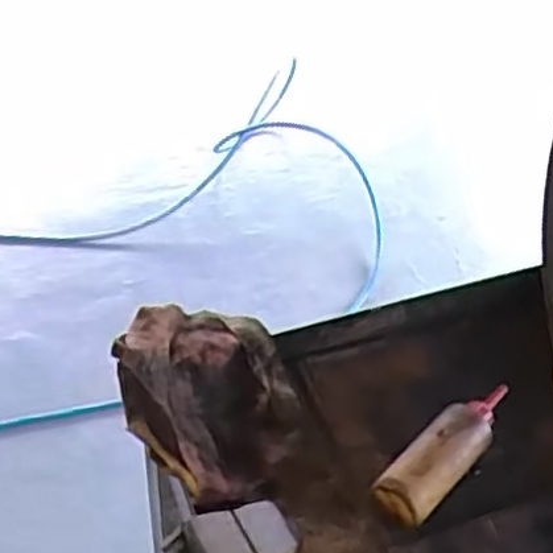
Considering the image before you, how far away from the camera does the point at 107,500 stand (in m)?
1.474

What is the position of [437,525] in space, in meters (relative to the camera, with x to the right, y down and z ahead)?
(0.117, 0.182, 0.641)

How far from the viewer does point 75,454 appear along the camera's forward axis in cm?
152.8

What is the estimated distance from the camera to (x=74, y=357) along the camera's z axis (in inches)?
64.12

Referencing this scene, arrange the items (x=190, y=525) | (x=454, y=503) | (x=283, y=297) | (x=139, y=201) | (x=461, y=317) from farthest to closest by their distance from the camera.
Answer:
(x=139, y=201)
(x=283, y=297)
(x=461, y=317)
(x=454, y=503)
(x=190, y=525)

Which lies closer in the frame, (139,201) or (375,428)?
(375,428)

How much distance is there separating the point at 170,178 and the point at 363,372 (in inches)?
63.12

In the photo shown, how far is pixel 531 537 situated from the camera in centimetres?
65.9

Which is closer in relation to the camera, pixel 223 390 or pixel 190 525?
pixel 190 525

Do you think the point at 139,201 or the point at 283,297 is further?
the point at 139,201

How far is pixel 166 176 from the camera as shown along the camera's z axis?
2.274 meters

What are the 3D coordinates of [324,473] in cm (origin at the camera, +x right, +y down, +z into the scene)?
(3.7, 15.3, 68.2)

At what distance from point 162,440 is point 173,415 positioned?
0.075ft

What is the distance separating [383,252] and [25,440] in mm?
788

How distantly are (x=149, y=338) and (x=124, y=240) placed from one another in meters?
1.200

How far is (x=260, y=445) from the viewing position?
68.1 centimetres

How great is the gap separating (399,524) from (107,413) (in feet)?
3.345

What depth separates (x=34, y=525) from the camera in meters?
1.478

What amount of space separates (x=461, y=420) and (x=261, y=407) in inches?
6.06

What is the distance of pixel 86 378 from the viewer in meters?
1.586

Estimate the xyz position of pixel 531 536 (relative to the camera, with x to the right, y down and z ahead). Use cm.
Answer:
(19.1, 19.5, 65.9)

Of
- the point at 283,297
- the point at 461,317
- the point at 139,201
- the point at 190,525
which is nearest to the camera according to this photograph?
the point at 190,525

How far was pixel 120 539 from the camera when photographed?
1.418 metres
